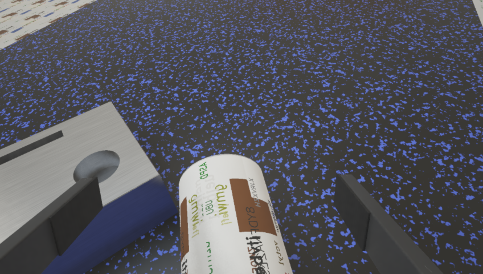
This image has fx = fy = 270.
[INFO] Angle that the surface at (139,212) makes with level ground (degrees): 90
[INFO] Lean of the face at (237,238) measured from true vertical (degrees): 80
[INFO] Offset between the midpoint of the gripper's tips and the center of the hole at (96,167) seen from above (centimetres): 12.6
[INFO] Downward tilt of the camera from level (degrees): 45
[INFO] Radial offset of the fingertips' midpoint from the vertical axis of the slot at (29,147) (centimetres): 20.0
